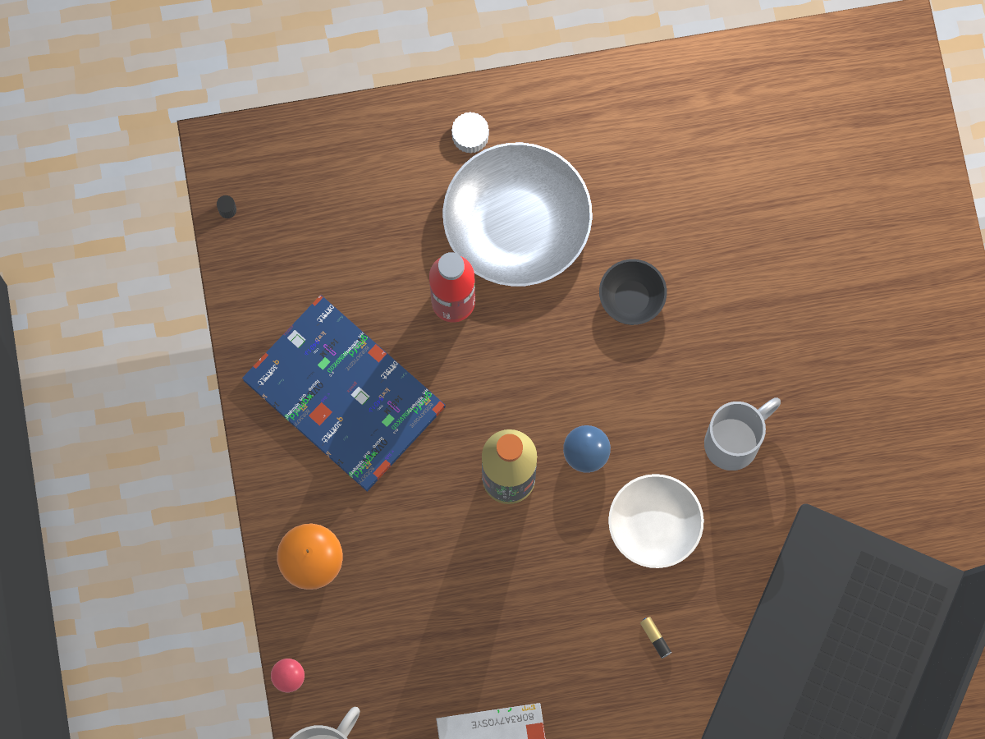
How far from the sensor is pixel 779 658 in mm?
3282

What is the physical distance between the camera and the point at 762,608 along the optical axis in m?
3.295

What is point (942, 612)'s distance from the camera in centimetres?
329.4

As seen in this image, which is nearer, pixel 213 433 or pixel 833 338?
pixel 833 338

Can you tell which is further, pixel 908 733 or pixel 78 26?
pixel 78 26

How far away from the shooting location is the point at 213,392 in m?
4.020

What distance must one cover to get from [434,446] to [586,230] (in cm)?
32.2

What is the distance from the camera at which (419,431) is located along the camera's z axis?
3.340 meters

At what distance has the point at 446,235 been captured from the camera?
3374mm

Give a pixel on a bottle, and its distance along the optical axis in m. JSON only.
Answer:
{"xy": [509, 466], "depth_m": 3.180}

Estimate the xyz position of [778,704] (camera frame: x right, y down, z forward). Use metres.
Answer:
(0.338, 0.396, 3.269)

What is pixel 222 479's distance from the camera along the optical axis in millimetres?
3992

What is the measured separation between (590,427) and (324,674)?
1.418 ft

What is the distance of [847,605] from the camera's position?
10.809 feet

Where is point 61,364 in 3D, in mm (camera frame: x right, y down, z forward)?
(-628, -7, 4030)

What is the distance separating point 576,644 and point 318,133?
71.1 centimetres

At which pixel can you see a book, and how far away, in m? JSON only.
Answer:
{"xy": [344, 392], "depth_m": 3.351}

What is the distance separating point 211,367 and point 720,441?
38.17 inches

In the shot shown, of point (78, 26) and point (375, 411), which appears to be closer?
point (375, 411)
